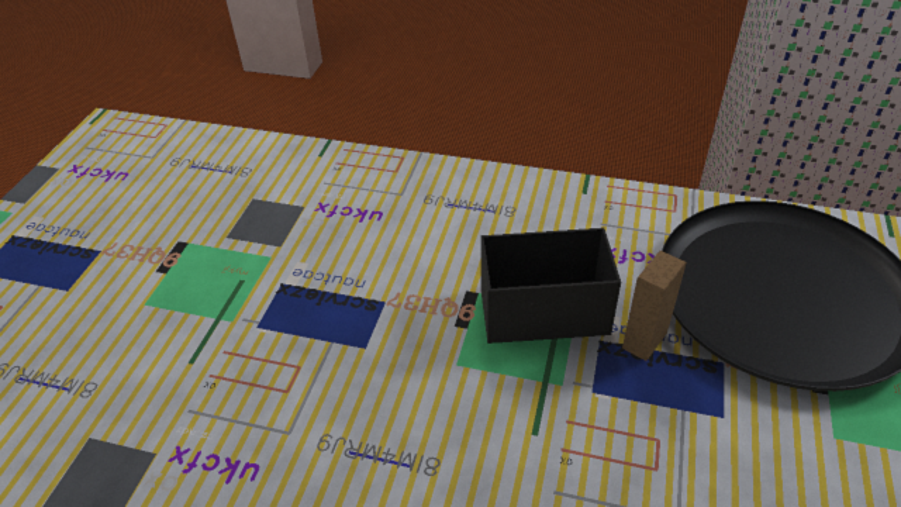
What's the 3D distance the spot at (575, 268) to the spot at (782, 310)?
20.1cm
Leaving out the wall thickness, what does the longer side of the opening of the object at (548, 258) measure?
11.3cm
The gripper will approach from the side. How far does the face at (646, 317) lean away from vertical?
0°
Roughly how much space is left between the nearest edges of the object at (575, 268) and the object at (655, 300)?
1.6cm
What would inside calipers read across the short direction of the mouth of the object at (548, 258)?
6.7cm
